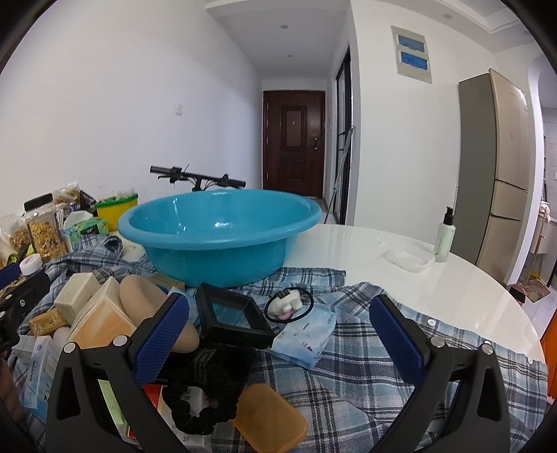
### Guess how far the spot at pixel (277,179) is from the lens. [cm] Round it. Don't use digits.
four hundred twenty-one centimetres

### Estimate, in the real 3D scene, the distance from the spot at pixel (259,408) to the spot at pixel (164,309). [cm] Round it. Don't use digits.
ten centimetres

### Which is closer to the camera if you compare the spot at pixel (338,70) and the spot at pixel (411,141)?
the spot at pixel (411,141)

### Which of the spot at pixel (164,309) and the spot at pixel (166,392) is at the greater distance from the camera?
the spot at pixel (166,392)

### Which is more close to camera, the spot at pixel (259,408) or the spot at pixel (439,204)?
the spot at pixel (259,408)

